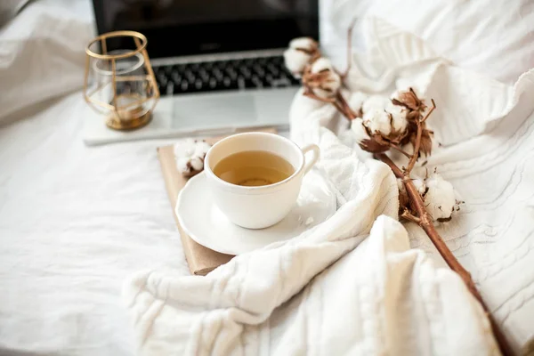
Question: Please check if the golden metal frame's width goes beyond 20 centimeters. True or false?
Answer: false

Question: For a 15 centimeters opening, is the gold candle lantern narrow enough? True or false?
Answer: true

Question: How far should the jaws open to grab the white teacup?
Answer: approximately 9.3 centimeters

